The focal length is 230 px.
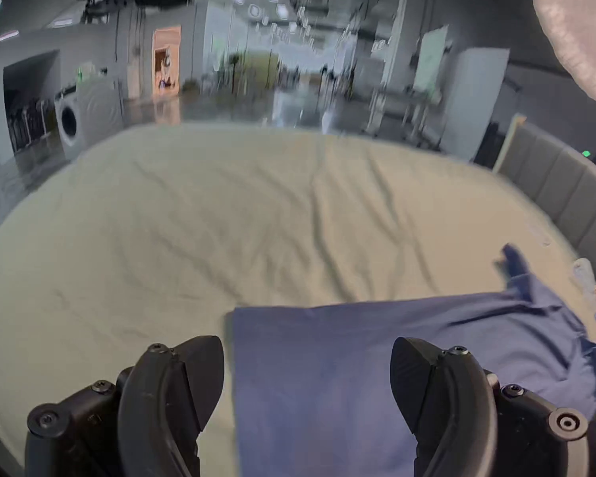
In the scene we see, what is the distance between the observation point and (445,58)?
2505 mm

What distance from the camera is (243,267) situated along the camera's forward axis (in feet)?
0.926

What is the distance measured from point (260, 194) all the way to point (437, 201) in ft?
1.422

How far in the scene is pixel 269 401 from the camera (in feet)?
0.539

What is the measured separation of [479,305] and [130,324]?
1.524ft

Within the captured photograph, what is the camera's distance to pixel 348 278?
286 millimetres

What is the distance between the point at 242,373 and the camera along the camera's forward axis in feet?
0.598

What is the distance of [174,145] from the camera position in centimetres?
61.0

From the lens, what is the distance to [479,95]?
6.079 feet

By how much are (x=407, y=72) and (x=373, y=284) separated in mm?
6239

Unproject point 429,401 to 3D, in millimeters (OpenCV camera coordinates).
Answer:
(45, 58, 57)

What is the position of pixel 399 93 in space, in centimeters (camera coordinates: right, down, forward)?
(132.8, -193.9, 241.0)

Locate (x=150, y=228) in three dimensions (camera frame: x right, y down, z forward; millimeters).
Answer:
(-240, -16, 319)

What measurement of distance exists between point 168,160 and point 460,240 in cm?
71.9

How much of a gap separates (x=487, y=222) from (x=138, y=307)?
2.430 ft

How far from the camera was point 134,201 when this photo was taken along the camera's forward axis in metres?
0.370

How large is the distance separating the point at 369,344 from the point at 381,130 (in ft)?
12.185

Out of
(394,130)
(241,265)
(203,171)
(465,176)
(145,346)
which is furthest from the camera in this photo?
(394,130)

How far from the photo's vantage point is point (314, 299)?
0.258m

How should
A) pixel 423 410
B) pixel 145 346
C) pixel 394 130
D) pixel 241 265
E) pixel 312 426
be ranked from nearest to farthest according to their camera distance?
pixel 423 410
pixel 312 426
pixel 145 346
pixel 241 265
pixel 394 130

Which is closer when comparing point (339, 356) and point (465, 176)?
point (339, 356)

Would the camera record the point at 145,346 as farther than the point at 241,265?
No

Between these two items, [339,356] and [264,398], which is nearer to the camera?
[264,398]
